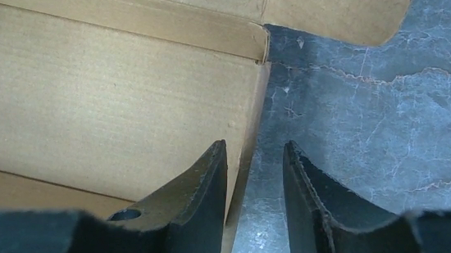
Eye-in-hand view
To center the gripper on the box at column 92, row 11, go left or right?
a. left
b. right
a.
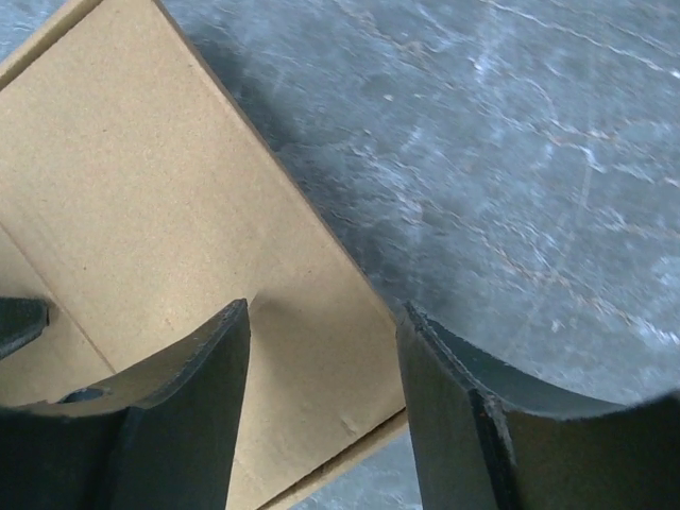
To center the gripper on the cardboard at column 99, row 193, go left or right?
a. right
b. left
b.
